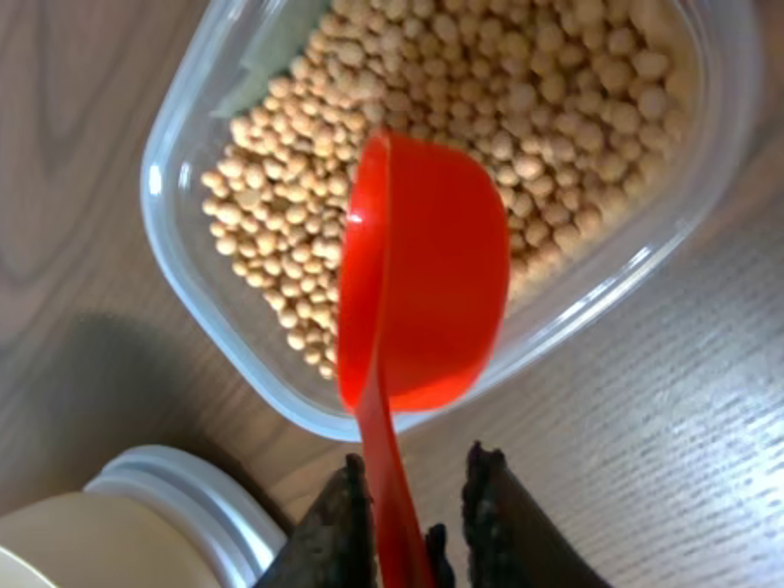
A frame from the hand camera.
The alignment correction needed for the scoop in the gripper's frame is 0.5 cm to the right and 2.9 cm up.
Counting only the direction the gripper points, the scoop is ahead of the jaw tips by 3.6 cm.
